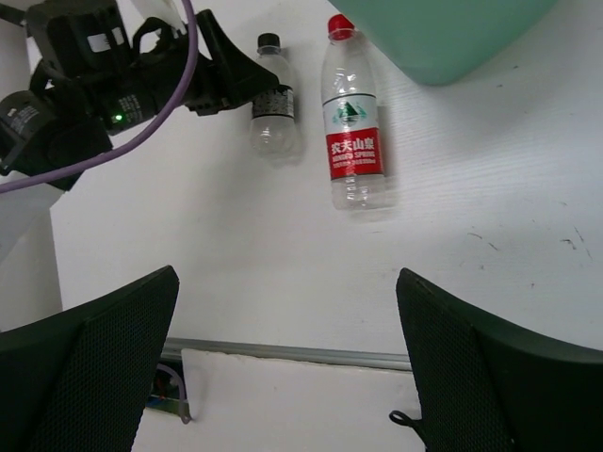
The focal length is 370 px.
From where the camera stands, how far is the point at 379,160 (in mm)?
418

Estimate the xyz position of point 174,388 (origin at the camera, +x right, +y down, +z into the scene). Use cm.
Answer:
(-22.9, 28.3, 66.2)

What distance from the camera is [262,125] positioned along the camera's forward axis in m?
0.47

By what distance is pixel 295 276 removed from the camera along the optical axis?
52.7 cm

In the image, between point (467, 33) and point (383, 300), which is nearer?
point (467, 33)

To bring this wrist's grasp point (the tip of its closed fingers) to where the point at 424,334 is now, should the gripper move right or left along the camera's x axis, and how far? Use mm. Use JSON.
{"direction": "right", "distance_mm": 44}

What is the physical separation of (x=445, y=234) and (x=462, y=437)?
0.36 meters

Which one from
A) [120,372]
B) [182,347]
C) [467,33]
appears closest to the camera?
[120,372]

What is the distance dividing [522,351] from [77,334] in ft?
0.30

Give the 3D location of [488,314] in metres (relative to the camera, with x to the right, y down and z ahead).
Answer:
(0.047, 0.021, 0.093)

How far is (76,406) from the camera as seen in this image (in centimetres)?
8.3

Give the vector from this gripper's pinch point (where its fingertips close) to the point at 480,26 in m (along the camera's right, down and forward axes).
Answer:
(0.150, -0.181, 0.143)

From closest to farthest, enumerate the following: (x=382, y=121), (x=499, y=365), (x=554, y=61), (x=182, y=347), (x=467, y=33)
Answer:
(x=499, y=365), (x=467, y=33), (x=554, y=61), (x=382, y=121), (x=182, y=347)

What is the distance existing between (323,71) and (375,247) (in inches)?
8.78

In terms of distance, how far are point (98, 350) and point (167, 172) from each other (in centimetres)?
59.0

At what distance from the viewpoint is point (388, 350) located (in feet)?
1.54

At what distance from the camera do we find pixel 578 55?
350 millimetres

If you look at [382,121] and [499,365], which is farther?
[382,121]

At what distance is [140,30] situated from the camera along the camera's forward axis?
14.09 inches

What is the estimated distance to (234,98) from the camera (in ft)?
1.37

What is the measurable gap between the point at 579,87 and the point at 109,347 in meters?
0.44

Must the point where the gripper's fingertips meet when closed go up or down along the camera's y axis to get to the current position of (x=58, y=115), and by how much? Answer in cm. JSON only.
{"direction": "up", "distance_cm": 11.6}

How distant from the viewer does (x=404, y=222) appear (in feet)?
1.46

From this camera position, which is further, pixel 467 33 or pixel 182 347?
pixel 182 347

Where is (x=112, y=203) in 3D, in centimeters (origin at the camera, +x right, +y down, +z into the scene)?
(-37.1, -5.5, 72.0)

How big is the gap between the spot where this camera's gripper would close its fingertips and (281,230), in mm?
384

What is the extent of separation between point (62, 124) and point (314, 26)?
1.078ft
